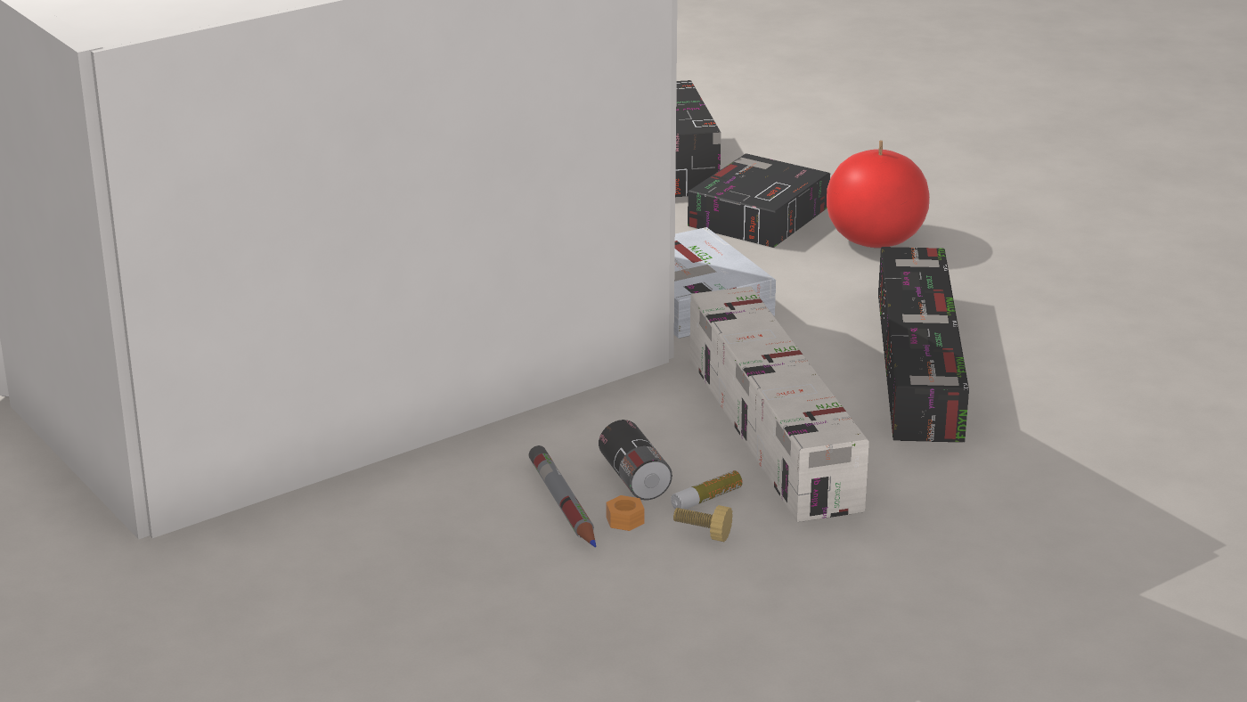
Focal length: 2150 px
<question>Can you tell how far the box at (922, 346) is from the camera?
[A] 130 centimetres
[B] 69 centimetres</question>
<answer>[A] 130 centimetres</answer>
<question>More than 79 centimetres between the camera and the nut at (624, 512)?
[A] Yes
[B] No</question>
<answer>[A] Yes</answer>
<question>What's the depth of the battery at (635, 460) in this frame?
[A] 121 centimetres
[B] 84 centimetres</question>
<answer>[A] 121 centimetres</answer>
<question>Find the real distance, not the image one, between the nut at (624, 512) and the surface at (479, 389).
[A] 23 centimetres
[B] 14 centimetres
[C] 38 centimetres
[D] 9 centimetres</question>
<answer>[B] 14 centimetres</answer>
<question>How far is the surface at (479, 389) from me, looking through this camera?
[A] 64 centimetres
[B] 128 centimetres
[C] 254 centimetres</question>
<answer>[B] 128 centimetres</answer>
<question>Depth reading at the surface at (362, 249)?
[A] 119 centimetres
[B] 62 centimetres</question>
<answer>[A] 119 centimetres</answer>
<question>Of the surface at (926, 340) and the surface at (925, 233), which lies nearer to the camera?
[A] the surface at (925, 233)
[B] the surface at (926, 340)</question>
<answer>[B] the surface at (926, 340)</answer>
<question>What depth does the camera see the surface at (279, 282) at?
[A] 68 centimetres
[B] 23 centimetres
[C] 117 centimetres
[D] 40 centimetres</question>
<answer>[C] 117 centimetres</answer>
